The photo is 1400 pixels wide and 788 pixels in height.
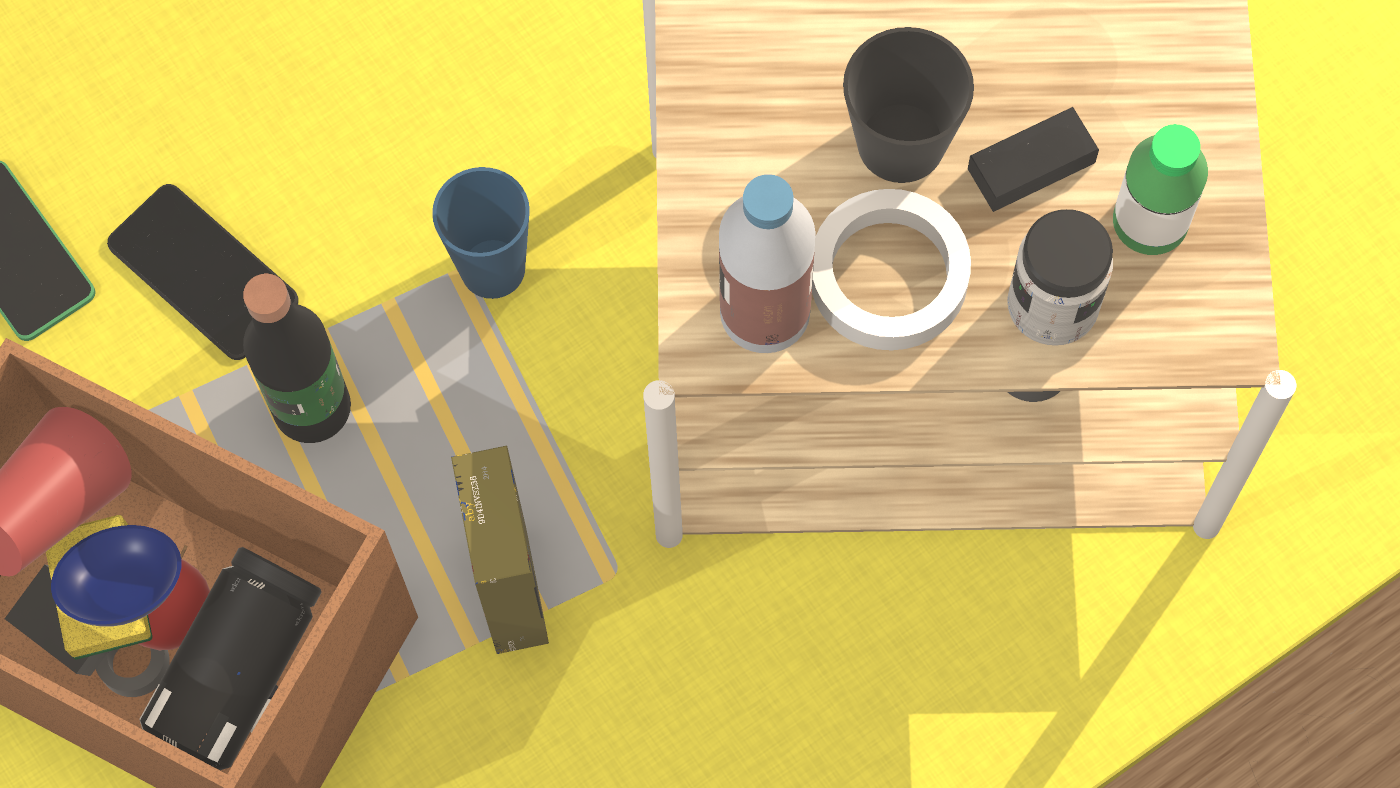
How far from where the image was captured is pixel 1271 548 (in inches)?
84.67

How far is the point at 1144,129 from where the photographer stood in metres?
1.926

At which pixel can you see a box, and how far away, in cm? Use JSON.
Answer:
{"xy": [499, 549], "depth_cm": 195.9}

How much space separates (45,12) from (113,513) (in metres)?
0.430

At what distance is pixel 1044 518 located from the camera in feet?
7.071

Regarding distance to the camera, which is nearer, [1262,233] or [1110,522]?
[1262,233]

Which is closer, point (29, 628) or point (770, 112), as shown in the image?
point (770, 112)

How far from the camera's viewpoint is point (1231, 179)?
1913 mm

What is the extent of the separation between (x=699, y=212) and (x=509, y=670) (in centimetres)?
41.4

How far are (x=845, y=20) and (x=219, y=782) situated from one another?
65.7 cm

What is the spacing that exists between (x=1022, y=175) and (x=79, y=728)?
74.9cm

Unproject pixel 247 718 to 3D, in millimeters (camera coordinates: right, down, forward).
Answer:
(-314, 225, 1999)

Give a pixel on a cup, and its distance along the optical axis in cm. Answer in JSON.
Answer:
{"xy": [906, 101], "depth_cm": 192.6}

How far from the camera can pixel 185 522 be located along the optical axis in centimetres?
216.4

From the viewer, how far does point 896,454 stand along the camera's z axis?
201.2cm

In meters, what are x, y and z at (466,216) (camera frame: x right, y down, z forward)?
(-0.177, -0.135, 2.191)

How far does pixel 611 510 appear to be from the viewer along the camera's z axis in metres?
2.167

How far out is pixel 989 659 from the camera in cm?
212.5

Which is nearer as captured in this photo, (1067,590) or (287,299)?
(287,299)
